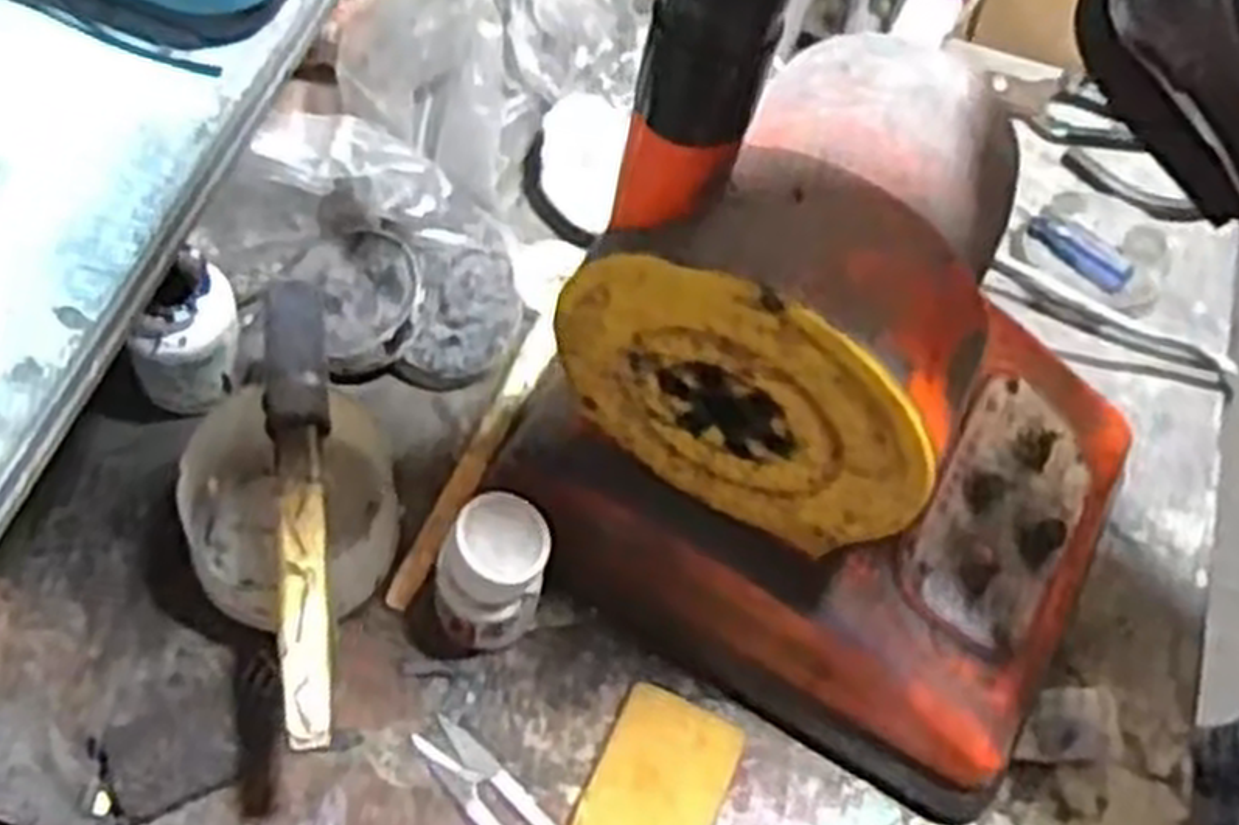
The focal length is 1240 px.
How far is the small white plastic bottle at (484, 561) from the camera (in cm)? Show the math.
Endpoints: (492, 490), (491, 651)
True size ≈ 6.5 cm
Size in pixels = √((492 − 491)² + (651 − 490)²) = 161 px
Distance = focal length × true size / size in pixels = 1240 × 6.5 / 161 = 50.1 cm
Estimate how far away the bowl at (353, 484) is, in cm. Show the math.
Endpoints: (258, 387), (258, 632)
True size ≈ 10.3 cm
Size in pixels = 632 − 387 = 245 px
Distance = focal length × true size / size in pixels = 1240 × 10.3 / 245 = 52.1 cm
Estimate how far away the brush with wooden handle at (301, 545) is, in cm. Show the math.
Endpoints: (292, 280), (304, 752)
True size ≈ 18.3 cm
Size in pixels = √((304 − 292)² + (752 − 280)²) = 472 px
Distance = focal length × true size / size in pixels = 1240 × 18.3 / 472 = 48.1 cm
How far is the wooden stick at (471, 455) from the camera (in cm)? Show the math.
Endpoints: (551, 327), (390, 611)
True size ≈ 14.8 cm
Size in pixels = √((551 − 390)² + (611 − 327)²) = 326 px
Distance = focal length × true size / size in pixels = 1240 × 14.8 / 326 = 56.3 cm
